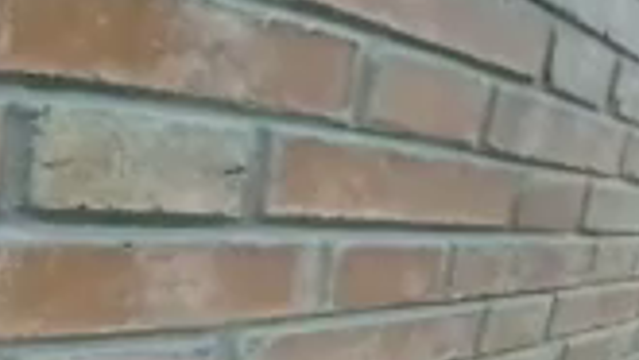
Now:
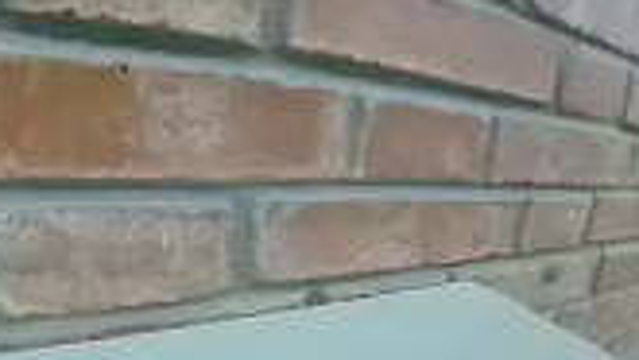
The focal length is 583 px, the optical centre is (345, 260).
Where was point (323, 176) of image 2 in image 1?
[297, 312]
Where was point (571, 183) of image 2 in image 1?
[530, 289]
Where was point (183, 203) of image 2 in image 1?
[177, 345]
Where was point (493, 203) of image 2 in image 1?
[454, 316]
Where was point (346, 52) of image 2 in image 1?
[315, 211]
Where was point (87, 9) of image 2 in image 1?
[96, 203]
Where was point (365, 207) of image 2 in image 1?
[335, 333]
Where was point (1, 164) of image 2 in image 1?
[28, 326]
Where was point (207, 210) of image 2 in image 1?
[197, 349]
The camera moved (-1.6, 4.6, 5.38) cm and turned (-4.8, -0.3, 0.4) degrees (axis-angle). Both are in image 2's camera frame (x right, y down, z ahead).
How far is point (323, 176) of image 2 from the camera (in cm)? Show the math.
Same point in image 1: (297, 312)
Lens distortion: small
Corrected for the turn = (297, 312) rotated by (4.8, 0.3, -0.4) degrees = (300, 263)
Disparity in y = 263 - 176 = 87 px
Pixels from centre = 263 - 260 = 3 px
Depth = (focal length × move down - pixels from centre × move ahead) / disparity = (583 × 4.6 - 3 × 5.38) / 87 = (2681.8 - 16.14) / 87 = 2665.66 / 87 = 30.6 cm
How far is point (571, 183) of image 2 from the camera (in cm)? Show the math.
Same point in image 1: (530, 289)
Lens distortion: too large to triangulate
Depth by eye ≈ 46.4 cm
